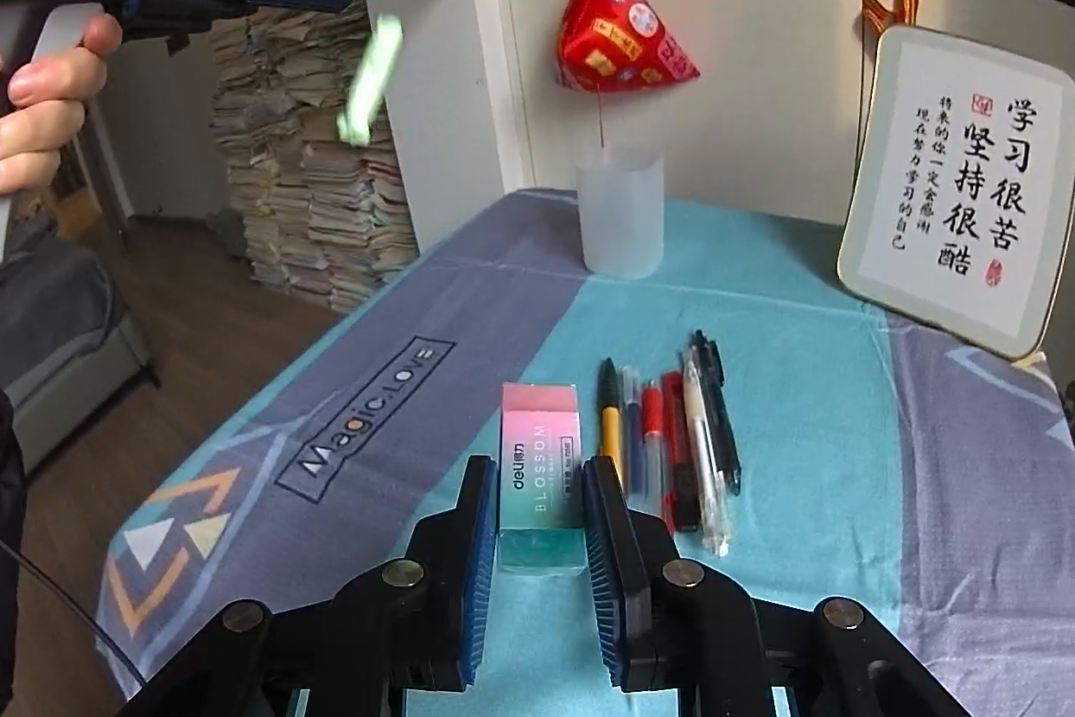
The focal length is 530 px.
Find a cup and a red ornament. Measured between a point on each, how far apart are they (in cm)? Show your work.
Cup: pixel (617, 182), depth ~ 39.6 cm
Red ornament: pixel (612, 37), depth ~ 56.4 cm
Difference in the image plane ~ 23.9 cm
Depth difference = 56.4 - 39.6 = 16.8 cm
Distance = sqrt(difference in the image plane**2 + depth difference**2) = sqrt(23.9**2 + 16.8**2) = 29.2 cm
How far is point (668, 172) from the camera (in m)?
0.764
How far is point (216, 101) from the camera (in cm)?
127.5
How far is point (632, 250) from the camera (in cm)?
43.2
